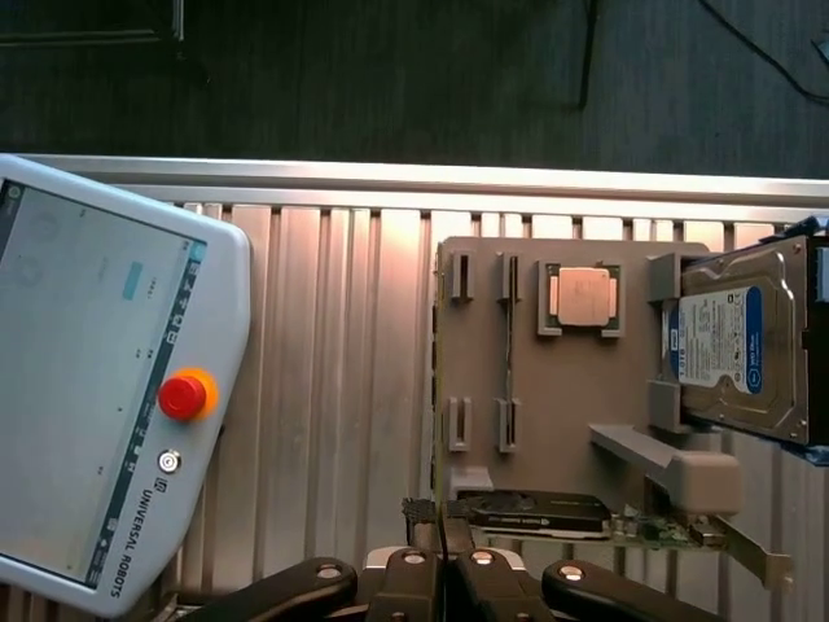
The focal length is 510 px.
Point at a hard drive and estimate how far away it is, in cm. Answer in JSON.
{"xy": [746, 327], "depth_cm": 28.2}
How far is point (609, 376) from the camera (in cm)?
38.7
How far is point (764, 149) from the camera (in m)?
1.246
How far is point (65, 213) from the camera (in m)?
0.372
